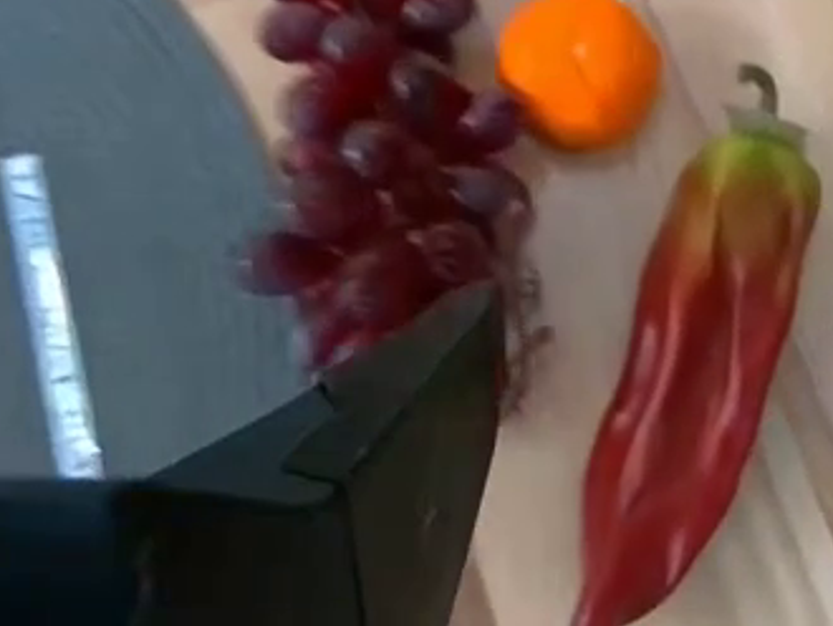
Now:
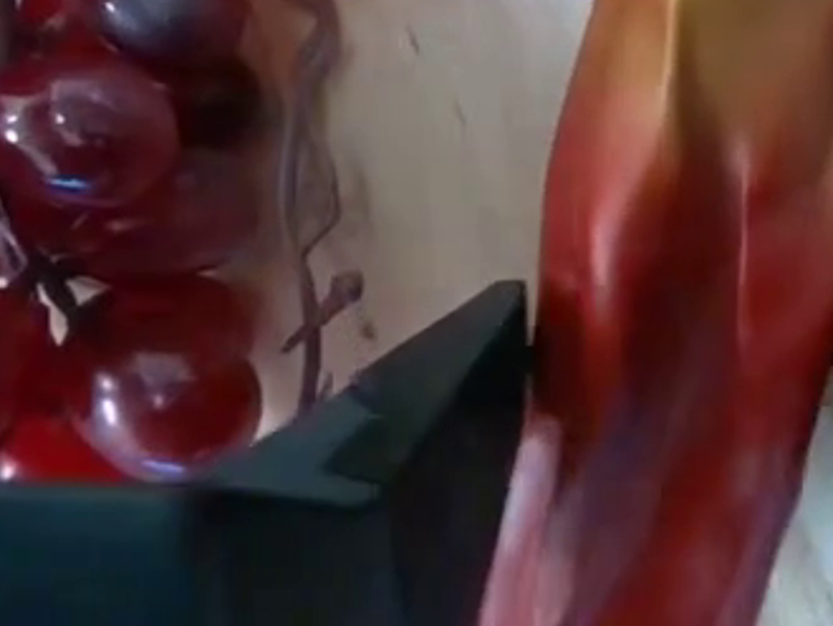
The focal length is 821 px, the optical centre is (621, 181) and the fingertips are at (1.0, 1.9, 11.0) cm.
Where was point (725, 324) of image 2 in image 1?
[728, 348]
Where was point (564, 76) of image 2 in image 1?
[651, 233]
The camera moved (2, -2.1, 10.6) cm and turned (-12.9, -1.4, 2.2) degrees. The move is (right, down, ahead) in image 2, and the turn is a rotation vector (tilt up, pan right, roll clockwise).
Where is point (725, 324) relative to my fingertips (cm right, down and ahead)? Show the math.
Same point in image 1: (728, 348)
Lens distortion: small
Corrected for the turn = (728, 348) rotated by (12.9, 1.4, -2.2) degrees = (749, 157)
Parallax in y = 157 − 324 = -167 px
Pixels from centre = 157 − 181 = -24 px
Depth = (focal length × move down − pixels from centre × move ahead) ÷ parallax = (821 × (-2.1) − (-24) × 10.6) ÷ (-167) = (-1724.1 − (-254.4)) ÷ (-167) = -1469.7 ÷ (-167) = 8.8 cm
Right of the camera = (x − centre x) × depth ÷ focal length = (725 − 621) × 8.8 ÷ 821 = 1.1 cm
Down from the camera = (y − centre y) × depth ÷ focal length = (324 − 181) × 8.8 ÷ 821 = 1.5 cm
From the fingertips = (right, down, depth) − fingertips = (1.1, 1.5, 8.8) − (1.0, 1.9, 11.0) = (0.1, -0.4, -2.2) cm
Between the fingers? maybe
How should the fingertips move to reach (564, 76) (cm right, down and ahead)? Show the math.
Same point in image 1: (651, 233)
Lens distortion: small
Corrected for the turn = (651, 233) rotated by (12.9, 1.4, -2.2) degrees = (670, 45)
Parallax in x = 670 − 564 = 106 px
Pixels from centre = 670 − 621 = 49 px
Depth = (focal length × move right − pixels from centre × move ahead) ÷ parallax = (821 × 2 − 49 × 10.6) ÷ 106 = (1642 − 519.4) ÷ 106 = 1122.6 ÷ 106 = 10.6 cm
Right of the camera = (x − centre x) × depth ÷ focal length = (564 − 621) × 10.6 ÷ 821 = -0.7 cm
Down from the camera = (y − centre y) × depth ÷ focal length = (76 − 181) × 10.6 ÷ 821 = -1.4 cm
From the fingertips = (right, down, depth) − fingertips = (-0.7, -1.4, 10.6) − (1.0, 1.9, 11.0) = (-1.7, -3.3, -0.4) cm
Between the fingers? no
